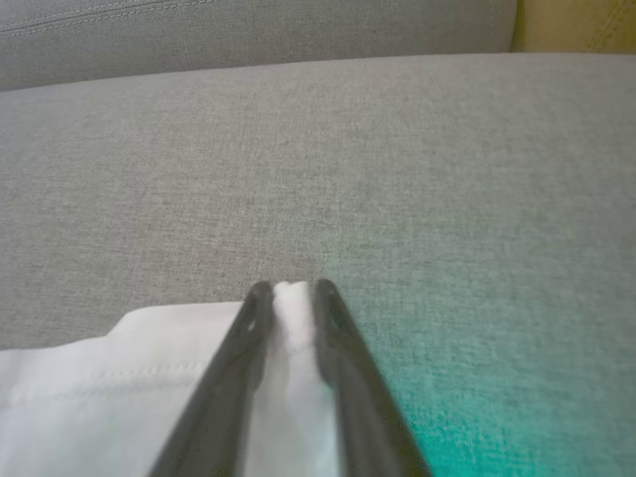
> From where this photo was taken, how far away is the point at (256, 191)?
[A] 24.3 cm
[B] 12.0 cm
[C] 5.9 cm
B
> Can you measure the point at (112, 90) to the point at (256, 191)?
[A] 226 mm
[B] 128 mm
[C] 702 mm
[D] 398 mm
B
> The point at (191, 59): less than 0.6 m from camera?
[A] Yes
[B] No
A
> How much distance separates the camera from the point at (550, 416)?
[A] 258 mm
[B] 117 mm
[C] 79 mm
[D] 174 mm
C
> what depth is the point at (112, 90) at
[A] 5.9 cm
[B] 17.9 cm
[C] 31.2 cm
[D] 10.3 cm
B
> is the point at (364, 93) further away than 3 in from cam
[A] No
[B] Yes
B
